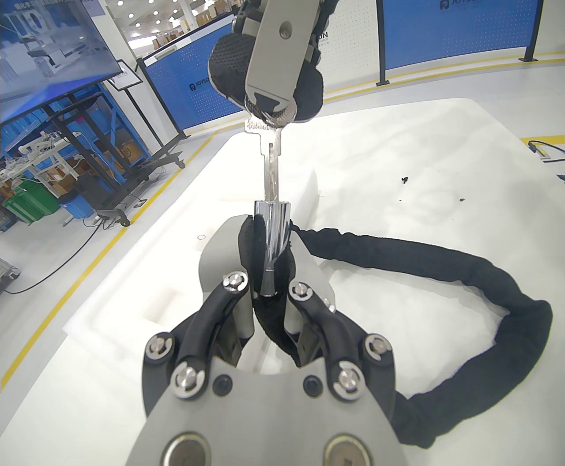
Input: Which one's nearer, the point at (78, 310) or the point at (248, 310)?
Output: point at (248, 310)
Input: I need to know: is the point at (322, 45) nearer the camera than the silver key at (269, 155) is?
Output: No
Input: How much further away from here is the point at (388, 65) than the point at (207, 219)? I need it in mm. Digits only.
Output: 1895
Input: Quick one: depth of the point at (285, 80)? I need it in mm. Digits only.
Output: 87
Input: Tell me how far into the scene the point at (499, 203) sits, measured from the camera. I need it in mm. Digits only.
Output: 226
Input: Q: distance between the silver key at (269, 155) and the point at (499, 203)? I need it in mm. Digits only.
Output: 289
